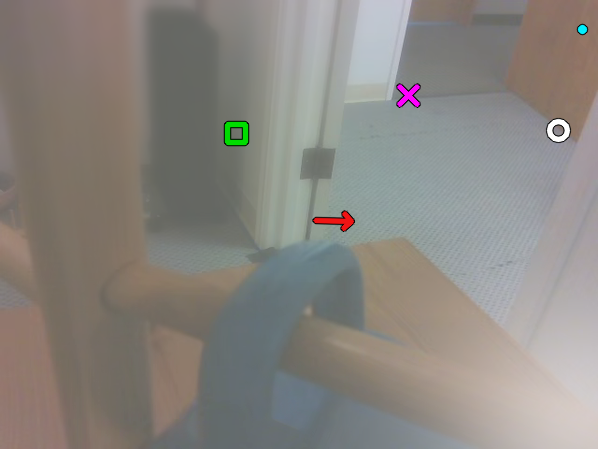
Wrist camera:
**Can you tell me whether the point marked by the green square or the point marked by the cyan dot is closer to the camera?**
The point marked by the green square

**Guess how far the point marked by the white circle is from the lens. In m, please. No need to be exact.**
3.1 m

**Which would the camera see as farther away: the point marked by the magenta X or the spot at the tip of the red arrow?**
The point marked by the magenta X

